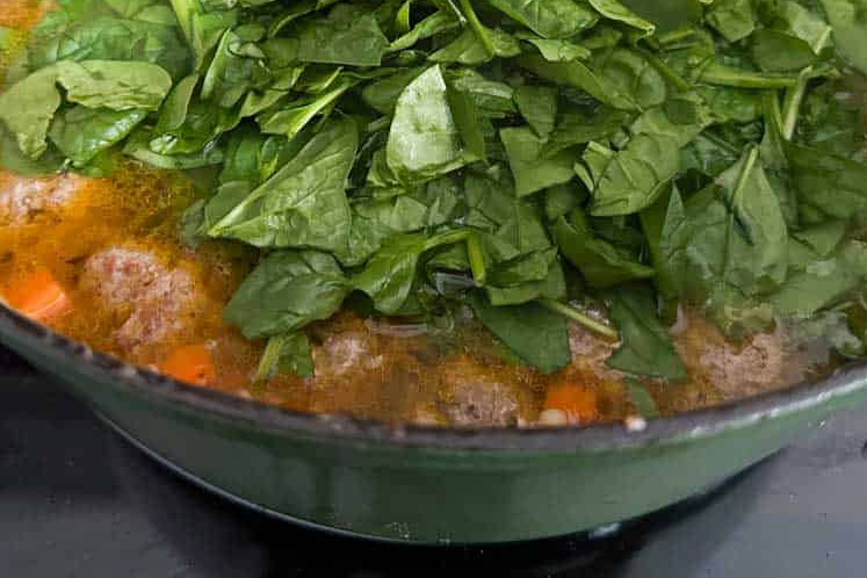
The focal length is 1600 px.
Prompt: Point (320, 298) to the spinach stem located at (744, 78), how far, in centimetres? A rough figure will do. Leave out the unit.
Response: 11

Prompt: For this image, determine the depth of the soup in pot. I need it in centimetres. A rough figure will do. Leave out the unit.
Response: 35

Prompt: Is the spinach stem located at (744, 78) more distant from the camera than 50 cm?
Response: No.

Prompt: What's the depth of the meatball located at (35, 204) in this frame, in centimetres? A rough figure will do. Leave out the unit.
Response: 36

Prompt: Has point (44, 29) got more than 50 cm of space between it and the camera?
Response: No.

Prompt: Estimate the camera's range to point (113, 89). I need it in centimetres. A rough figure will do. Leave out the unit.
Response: 36

